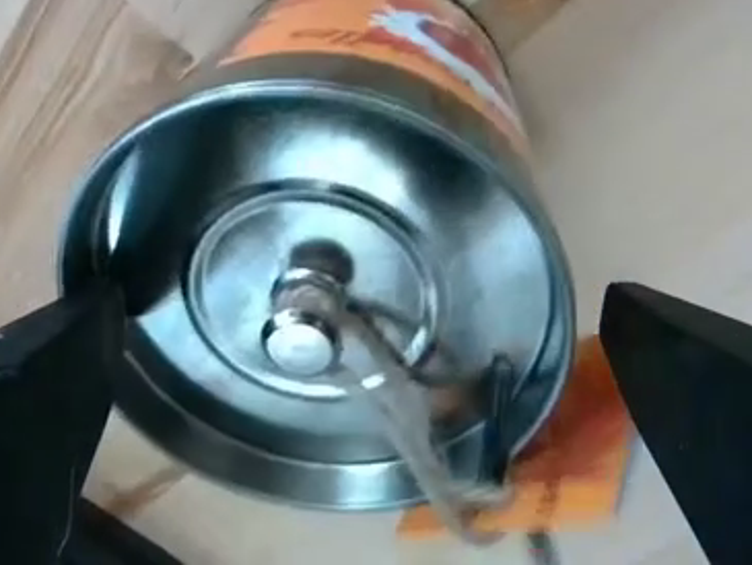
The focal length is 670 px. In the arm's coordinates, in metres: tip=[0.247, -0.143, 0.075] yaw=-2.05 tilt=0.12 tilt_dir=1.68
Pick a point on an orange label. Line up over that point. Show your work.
Orange label: at (338, 17)
Where the gripper would land: (363, 315)
Offset right in the picture ≈ -0.005 m
Offset up in the picture ≈ 0.045 m
Picture right, in the arm's axes = (cos(yaw), sin(yaw)) = (cos(-2.05), sin(-2.05)) = (-0.461, -0.887)
Picture up, in the arm's axes = (-sin(yaw), cos(yaw)) = (0.887, -0.461)
Move = offset right × picture right + offset up × picture up = -0.005 × (-0.461, -0.887) + 0.045 × (0.887, -0.461) = (0.042, -0.016) m
New position = tip + move = (0.247, -0.143) + (0.042, -0.016) = (0.289, -0.159) m
Length of the move = √(0.042² + (-0.016)²) = 0.045 m
Lined up to begin with (within 0.02 m)? 0.045 ≥ 0.02, so no
